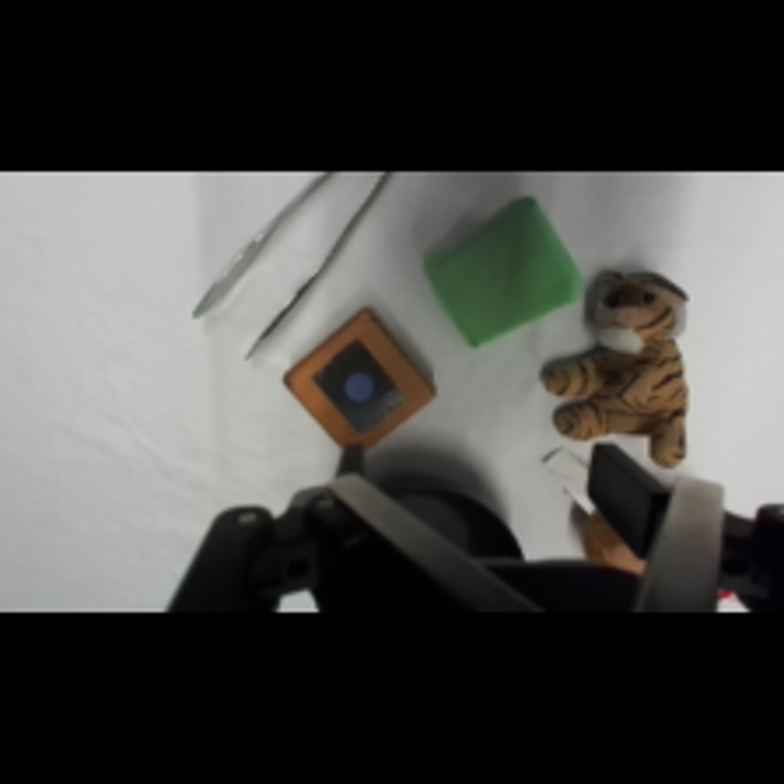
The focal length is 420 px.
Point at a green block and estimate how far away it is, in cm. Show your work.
Position in the image: (516, 271)
Edge pixels: (448, 315), (559, 241)
Size in the image = √((559 − 448)² + (315 − 241)²) = 133 px
True size ≈ 9.3 cm
Depth = focal length × true size ÷ size in the image = 420 × 9.3 ÷ 133 = 29.4 cm
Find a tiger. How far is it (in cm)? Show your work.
Position in the image: (631, 383)
Edge pixels: (616, 274), (616, 432)
Size in the image = 432 − 274 = 158 px
True size ≈ 12.2 cm
Depth = focal length × true size ÷ size in the image = 420 × 12.2 ÷ 158 = 32.4 cm
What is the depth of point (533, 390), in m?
0.36
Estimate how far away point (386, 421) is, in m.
0.34
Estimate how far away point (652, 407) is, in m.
0.32
